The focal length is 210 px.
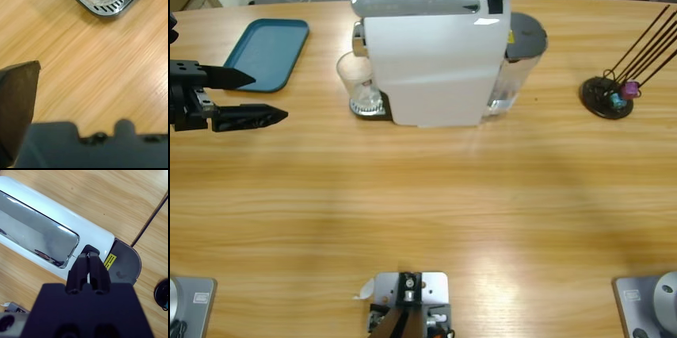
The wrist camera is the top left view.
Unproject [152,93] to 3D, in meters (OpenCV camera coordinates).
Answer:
(0.090, 0.013, 0.269)

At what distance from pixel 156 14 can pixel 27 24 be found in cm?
18.0

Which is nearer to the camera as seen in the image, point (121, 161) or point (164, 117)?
point (121, 161)

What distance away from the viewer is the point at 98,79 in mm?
280

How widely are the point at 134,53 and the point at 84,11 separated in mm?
93

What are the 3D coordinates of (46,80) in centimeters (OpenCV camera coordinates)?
(-4.8, -0.4, 28.6)

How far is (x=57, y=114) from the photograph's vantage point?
0.912 ft

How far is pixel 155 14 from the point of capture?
0.286 m

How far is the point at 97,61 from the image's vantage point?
11.18 inches

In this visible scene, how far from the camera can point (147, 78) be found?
27.3cm

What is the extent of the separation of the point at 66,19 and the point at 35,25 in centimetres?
4.3

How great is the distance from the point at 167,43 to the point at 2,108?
247 millimetres

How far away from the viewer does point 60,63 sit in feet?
0.945

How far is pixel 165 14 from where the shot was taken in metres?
0.284

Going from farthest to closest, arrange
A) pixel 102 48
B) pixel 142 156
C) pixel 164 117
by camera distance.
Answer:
pixel 102 48 > pixel 164 117 > pixel 142 156

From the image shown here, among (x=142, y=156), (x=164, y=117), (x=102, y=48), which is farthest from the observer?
(x=102, y=48)

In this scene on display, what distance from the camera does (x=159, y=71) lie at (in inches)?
10.74

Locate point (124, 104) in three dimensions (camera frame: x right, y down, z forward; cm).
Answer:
(5.2, 2.6, 27.1)

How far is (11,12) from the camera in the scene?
307 millimetres

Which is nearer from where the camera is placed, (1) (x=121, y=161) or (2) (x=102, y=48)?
(1) (x=121, y=161)

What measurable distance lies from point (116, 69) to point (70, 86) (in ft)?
0.213

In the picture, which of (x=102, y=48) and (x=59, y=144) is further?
(x=102, y=48)

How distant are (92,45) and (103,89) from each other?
0.202ft
